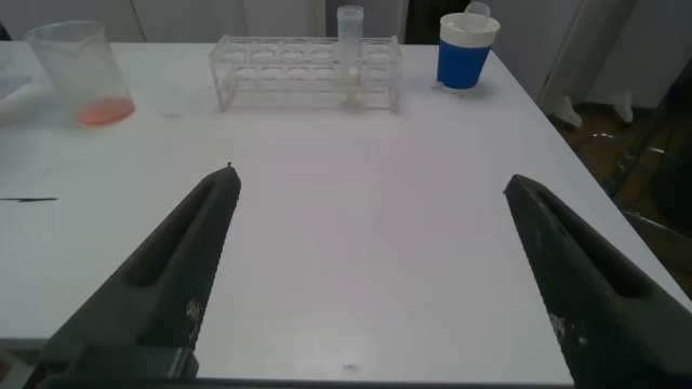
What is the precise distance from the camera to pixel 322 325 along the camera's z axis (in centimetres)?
25.6

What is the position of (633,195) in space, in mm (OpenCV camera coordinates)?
(1161, -13, 1390)

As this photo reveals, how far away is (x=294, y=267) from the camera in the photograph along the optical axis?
29.1cm

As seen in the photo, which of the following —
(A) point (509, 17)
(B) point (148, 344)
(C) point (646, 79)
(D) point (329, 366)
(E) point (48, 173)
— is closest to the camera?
(B) point (148, 344)

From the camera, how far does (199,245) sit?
92mm

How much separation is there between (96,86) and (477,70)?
0.492m

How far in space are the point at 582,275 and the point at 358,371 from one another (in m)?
0.186

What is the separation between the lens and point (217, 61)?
1.439 feet

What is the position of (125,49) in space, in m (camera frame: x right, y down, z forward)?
(-0.391, -0.269, 0.626)

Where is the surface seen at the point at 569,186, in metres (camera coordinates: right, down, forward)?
(0.236, -0.012, 0.364)

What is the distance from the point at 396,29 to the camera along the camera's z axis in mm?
1163

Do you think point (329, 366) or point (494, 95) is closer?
point (329, 366)

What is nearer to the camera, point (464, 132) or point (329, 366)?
point (329, 366)

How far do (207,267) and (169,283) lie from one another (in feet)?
0.066

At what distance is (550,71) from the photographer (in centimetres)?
147.1

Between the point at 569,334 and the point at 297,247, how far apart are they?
0.241m

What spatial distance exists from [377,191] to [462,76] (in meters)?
0.249

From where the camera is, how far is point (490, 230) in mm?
321

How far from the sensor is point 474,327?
10.02 inches

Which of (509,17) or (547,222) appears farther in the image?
(509,17)

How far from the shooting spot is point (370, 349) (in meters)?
0.243

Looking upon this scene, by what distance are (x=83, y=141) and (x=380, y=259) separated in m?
0.387

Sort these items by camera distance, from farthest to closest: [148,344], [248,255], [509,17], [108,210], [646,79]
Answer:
1. [646,79]
2. [509,17]
3. [108,210]
4. [248,255]
5. [148,344]
